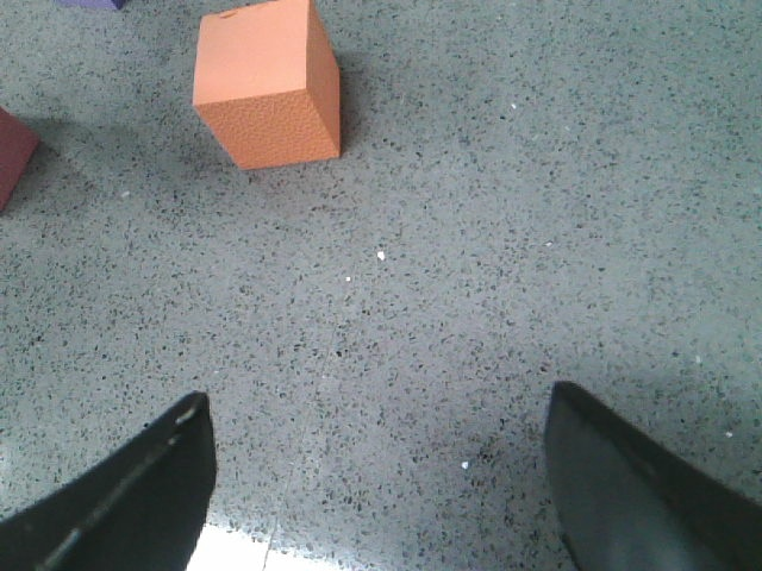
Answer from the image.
Side of the orange cube at pixel [266, 86] with respect to the end effector: left or right? Answer: left
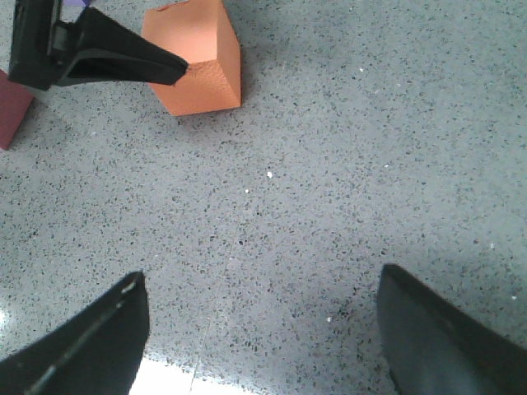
Side of the pink cube at pixel [15, 98] with respect to the end effector: left or right? Answer: left
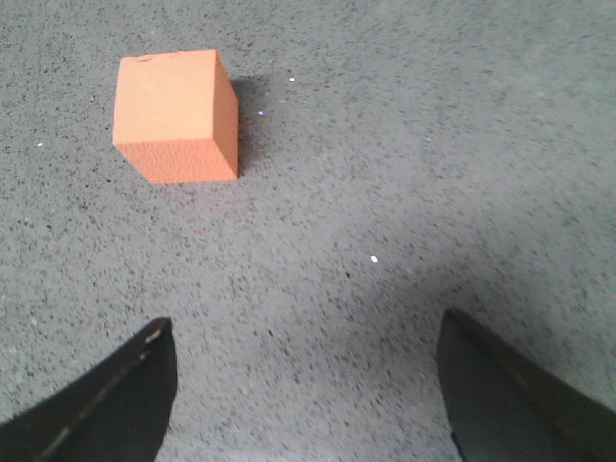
Side of the orange cube with respect to the end effector: left or right? Answer: left
